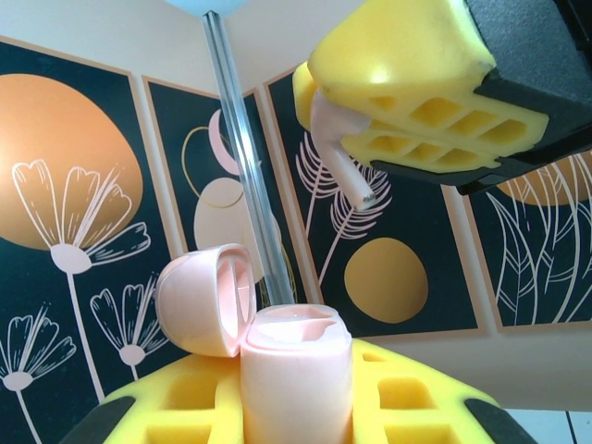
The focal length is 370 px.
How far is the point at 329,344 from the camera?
0.061 metres

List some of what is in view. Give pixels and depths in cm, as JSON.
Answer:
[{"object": "pale pink earbud", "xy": [339, 155], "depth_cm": 9.3}, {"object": "open pale pink charging case", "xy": [296, 375], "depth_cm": 5.7}]

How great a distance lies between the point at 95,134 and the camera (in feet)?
1.935

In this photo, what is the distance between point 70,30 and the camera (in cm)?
59.6

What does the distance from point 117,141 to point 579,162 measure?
76.0 centimetres

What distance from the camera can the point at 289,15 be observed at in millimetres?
814

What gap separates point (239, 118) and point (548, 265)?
0.701m

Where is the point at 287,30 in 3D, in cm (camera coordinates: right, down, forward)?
(-1.6, -43.8, 82.0)

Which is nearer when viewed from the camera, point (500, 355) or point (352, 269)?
point (500, 355)

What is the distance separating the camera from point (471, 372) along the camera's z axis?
0.691m

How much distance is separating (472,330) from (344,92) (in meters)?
0.723

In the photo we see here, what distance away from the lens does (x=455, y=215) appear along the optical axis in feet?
2.241

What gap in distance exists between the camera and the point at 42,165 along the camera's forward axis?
0.510 m

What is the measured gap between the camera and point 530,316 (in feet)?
2.086

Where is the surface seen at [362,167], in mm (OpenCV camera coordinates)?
(142, -117, 764)

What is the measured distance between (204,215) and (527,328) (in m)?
0.640

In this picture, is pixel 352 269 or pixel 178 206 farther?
pixel 352 269

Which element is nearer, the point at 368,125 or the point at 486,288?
the point at 368,125
